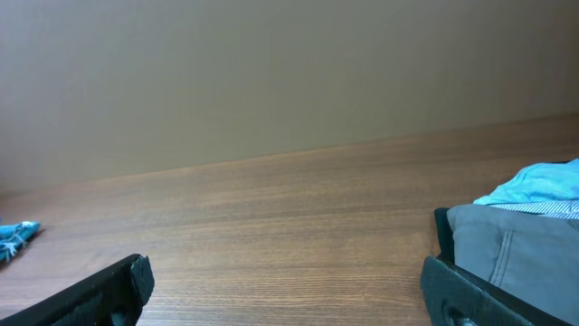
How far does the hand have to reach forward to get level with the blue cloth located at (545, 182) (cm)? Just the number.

23.5

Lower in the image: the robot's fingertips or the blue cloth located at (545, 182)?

the robot's fingertips

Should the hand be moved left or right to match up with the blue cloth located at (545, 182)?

right

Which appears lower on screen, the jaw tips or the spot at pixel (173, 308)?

the spot at pixel (173, 308)

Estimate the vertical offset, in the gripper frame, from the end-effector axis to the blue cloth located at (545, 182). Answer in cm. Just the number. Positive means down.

9.5

